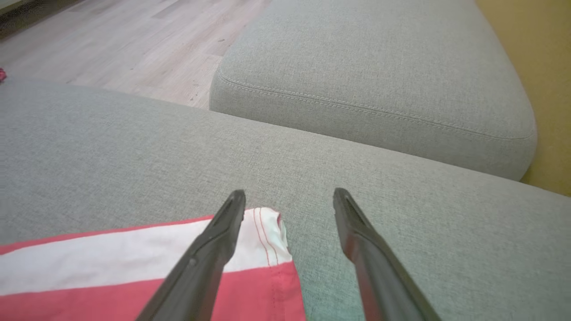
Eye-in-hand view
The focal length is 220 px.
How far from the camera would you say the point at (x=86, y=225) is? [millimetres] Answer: 165 mm or so.
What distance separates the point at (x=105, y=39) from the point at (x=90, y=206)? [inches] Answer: Approximately 60.1 in.
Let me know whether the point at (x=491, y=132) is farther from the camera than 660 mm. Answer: no
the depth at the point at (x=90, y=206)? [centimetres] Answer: Its depth is about 17.5 cm.
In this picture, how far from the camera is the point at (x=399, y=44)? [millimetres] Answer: Looks like 363 mm.
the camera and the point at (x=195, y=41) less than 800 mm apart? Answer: no
